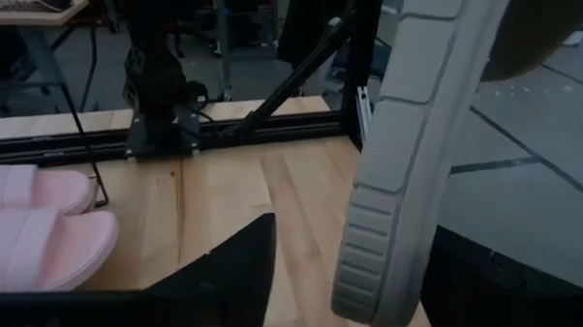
If the image were rotated 180 degrees, which side of the grey slide at x=446, y=27 would the pink slide at x=56, y=246 be on, left or right? Answer: Right
Suppose someone mistakenly exchanged the positions of the grey slide at x=446, y=27 and the pink slide at x=56, y=246. Would the pink slide at x=56, y=246 end up on the left or right of the grey slide at x=446, y=27 from this camera's view? Answer: Right
